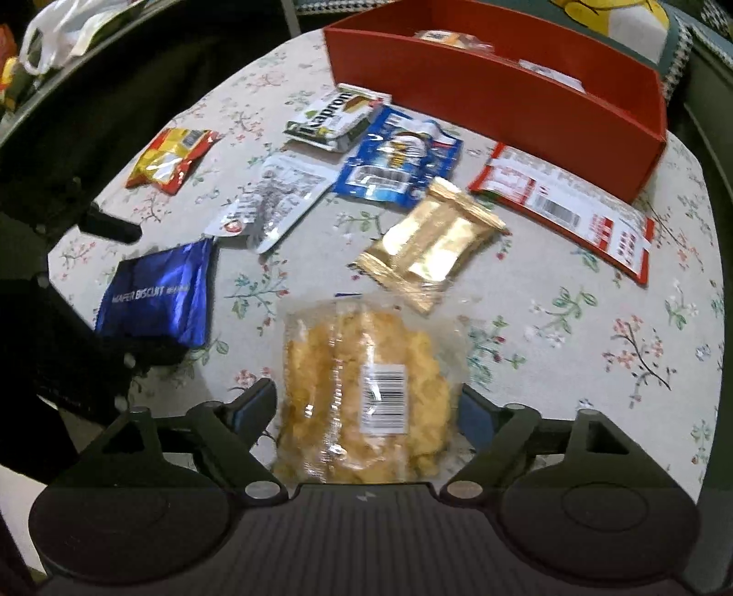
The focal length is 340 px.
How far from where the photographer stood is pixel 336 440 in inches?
4.25

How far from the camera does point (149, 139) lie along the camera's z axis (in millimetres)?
447

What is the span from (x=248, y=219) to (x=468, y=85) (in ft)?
0.595

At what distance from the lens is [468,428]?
0.108m

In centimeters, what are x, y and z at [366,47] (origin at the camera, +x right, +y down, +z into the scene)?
(0.0, -21.3, 21.8)

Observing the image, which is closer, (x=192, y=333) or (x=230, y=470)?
(x=230, y=470)

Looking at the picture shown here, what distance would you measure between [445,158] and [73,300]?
1.084 ft

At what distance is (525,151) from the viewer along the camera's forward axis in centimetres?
21.7

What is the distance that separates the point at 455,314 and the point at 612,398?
0.331ft

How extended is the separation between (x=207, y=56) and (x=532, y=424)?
714 mm

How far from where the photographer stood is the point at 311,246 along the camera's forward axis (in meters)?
0.206

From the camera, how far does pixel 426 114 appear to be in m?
0.249

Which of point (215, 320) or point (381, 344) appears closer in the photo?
point (381, 344)

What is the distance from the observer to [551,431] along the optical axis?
0.257 feet

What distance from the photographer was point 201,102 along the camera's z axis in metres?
0.328

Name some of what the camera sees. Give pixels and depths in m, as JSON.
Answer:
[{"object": "floral bench", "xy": [573, 321], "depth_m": 0.164}, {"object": "red box", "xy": [527, 101], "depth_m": 0.180}]

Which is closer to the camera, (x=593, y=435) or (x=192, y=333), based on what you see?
(x=593, y=435)

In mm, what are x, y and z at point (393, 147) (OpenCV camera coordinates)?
(19, -110, 213)
